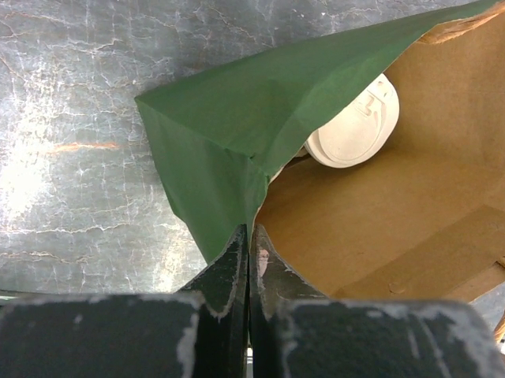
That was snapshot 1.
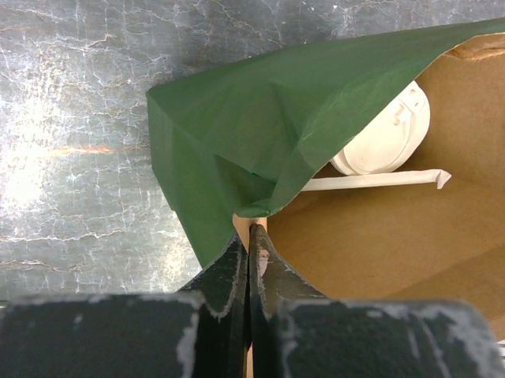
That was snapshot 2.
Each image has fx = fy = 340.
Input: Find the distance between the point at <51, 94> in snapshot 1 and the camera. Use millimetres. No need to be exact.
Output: Around 302 mm.
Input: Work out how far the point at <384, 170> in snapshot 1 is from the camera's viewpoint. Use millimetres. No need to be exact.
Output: It's 291 mm away.
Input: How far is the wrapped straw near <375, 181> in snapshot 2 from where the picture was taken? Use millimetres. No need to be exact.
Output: Around 276 mm.
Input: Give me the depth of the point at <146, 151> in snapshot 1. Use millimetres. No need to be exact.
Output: 346 mm, roughly.
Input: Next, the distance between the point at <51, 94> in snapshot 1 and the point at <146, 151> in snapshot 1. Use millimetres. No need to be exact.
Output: Around 96 mm.
